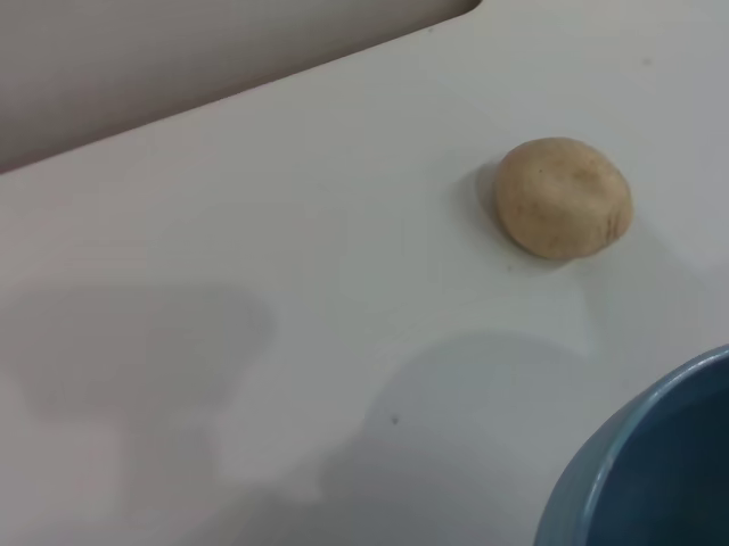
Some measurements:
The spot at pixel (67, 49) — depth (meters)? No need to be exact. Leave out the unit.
0.29

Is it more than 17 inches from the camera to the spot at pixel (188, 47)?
nope

